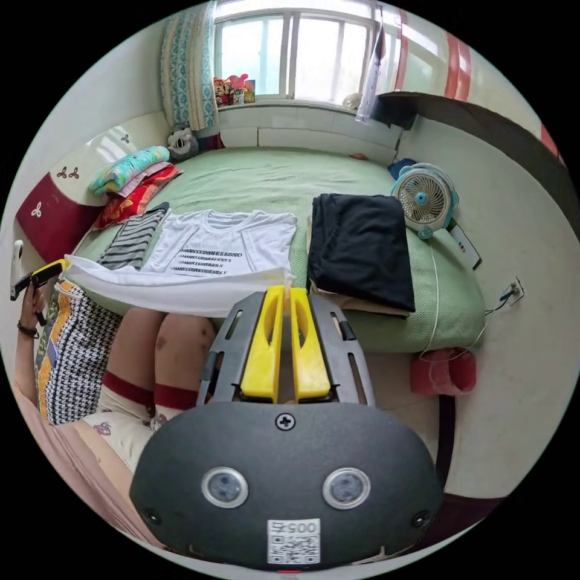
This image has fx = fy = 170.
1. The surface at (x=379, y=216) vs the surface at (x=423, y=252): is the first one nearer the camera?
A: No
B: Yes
B
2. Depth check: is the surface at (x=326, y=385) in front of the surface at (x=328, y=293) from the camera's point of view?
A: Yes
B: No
A
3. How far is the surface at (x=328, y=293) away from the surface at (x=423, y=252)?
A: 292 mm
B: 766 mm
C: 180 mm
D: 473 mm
D
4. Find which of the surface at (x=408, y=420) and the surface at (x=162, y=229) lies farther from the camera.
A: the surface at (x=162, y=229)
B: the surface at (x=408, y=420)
B
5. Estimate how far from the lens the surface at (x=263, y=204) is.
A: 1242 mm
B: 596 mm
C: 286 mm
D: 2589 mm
B
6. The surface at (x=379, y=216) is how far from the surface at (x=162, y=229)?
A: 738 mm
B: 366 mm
A
